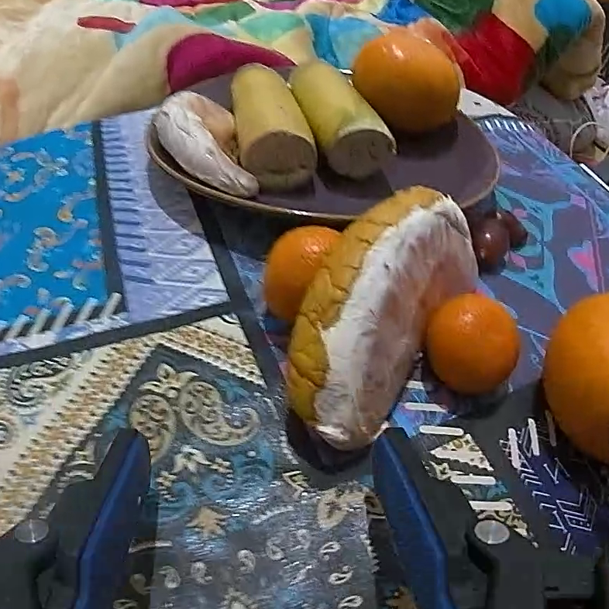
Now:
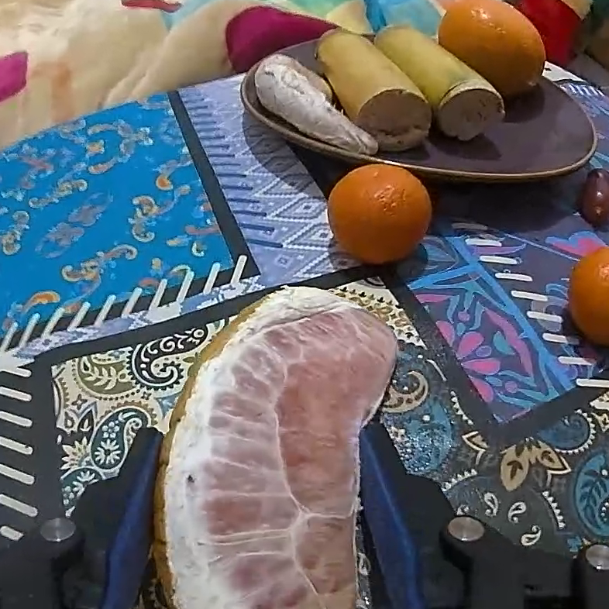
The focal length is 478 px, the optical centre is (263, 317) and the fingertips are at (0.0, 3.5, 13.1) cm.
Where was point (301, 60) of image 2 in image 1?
[212, 96]
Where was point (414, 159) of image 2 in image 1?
[293, 201]
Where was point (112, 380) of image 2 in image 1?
out of view
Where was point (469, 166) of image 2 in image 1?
[348, 207]
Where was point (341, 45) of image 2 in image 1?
[249, 82]
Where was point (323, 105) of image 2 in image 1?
[206, 147]
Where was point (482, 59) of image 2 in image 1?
[388, 97]
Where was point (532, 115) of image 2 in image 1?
[438, 152]
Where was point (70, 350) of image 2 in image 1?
out of view
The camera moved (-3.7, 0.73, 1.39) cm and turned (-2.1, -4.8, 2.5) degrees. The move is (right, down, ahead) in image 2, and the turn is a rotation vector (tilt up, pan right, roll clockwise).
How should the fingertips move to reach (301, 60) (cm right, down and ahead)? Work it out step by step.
Match in image 1: (212, 96)
Lens distortion: too large to triangulate
Estimated depth ≈ 26.9 cm
Right of the camera ≈ 2.4 cm
Down from the camera ≈ -16.2 cm
Offset = (right, down, depth) - fingertips = (2.4, -16.2, 26.9) - (0.0, 3.5, 13.1) = (2.4, -19.7, 13.8) cm
If I closed now, would that point be between the fingertips? no
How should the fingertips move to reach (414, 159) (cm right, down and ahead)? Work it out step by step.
Match in image 1: (293, 201)
Lens distortion: too large to triangulate
Estimated depth ≈ 20.0 cm
Right of the camera ≈ 6.8 cm
Down from the camera ≈ -7.1 cm
Offset = (right, down, depth) - fingertips = (6.8, -7.1, 20.0) - (0.0, 3.5, 13.1) = (6.8, -10.6, 6.9) cm
If I closed now, would that point be between the fingertips? no
